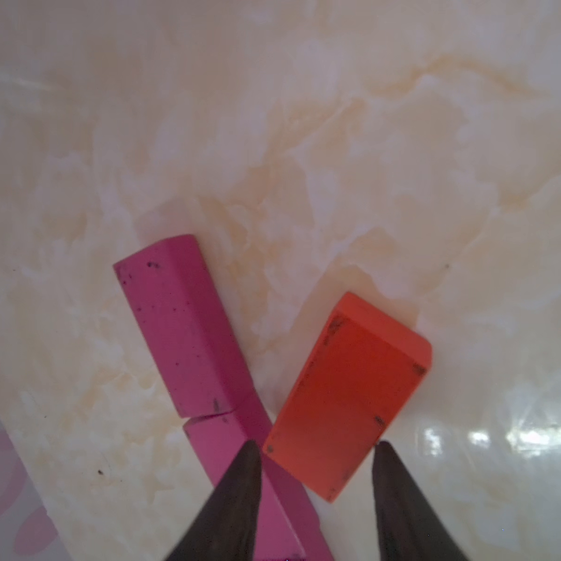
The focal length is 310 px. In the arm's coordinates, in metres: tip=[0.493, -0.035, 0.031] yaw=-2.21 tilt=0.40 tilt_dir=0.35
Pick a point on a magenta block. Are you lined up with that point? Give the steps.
Magenta block: pixel (162, 275)
Where the gripper would land: (317, 455)
Offset right in the image ~ -0.056 m
Offset up in the image ~ 0.047 m
Image right, in the arm's axes = (cos(yaw), sin(yaw)) = (cos(-2.21), sin(-2.21)) = (-0.597, -0.803)
Image up, in the arm's axes = (-sin(yaw), cos(yaw)) = (0.803, -0.597)
Move = offset right * image right + offset up * image up = -0.056 * (-0.597, -0.803) + 0.047 * (0.803, -0.597) = (0.071, 0.017) m
New position = tip + move = (0.493, -0.035) + (0.071, 0.017) = (0.564, -0.018) m
Distance to move = sqrt(0.071**2 + 0.017**2) = 0.073 m
Lined up (within 0.02 m)? 0.073 >= 0.02, so no
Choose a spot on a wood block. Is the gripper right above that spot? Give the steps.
Wood block: pixel (368, 365)
Where the gripper would land: (317, 455)
Offset right in the image ~ 0.015 m
Offset up in the image ~ 0.031 m
Image right, in the arm's axes = (cos(yaw), sin(yaw)) = (cos(-2.21), sin(-2.21)) = (-0.597, -0.803)
Image up, in the arm's axes = (-sin(yaw), cos(yaw)) = (0.803, -0.597)
Move = offset right * image right + offset up * image up = 0.015 * (-0.597, -0.803) + 0.031 * (0.803, -0.597) = (0.016, -0.031) m
New position = tip + move = (0.493, -0.035) + (0.016, -0.031) = (0.509, -0.066) m
Distance to move = sqrt(0.016**2 + (-0.031)**2) = 0.035 m
Lined up (within 0.02 m)? 0.035 >= 0.02, so no
